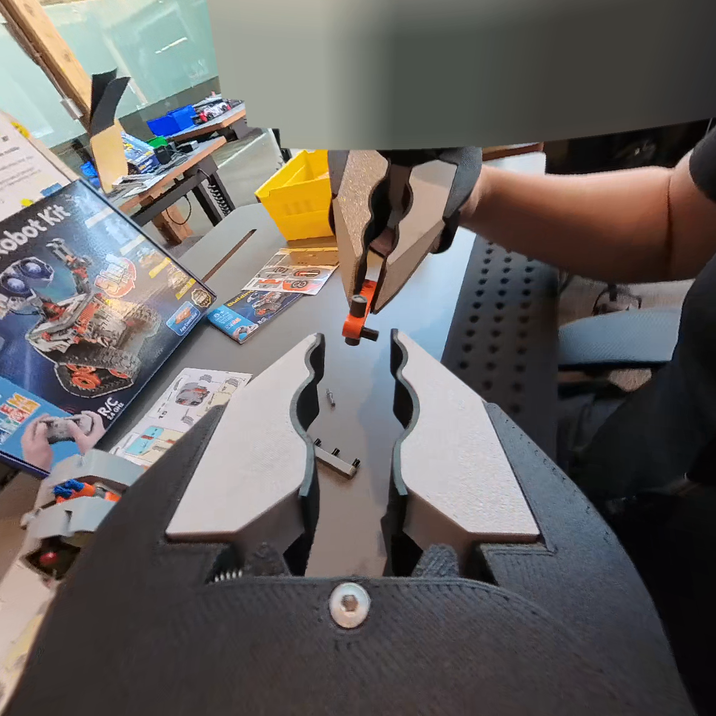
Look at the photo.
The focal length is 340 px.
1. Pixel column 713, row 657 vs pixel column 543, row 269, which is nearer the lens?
pixel column 713, row 657
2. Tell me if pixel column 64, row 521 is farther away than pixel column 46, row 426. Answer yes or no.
no
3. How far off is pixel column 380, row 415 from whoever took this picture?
roughly 13.1 in
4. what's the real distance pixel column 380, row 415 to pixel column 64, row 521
roughly 9.5 in
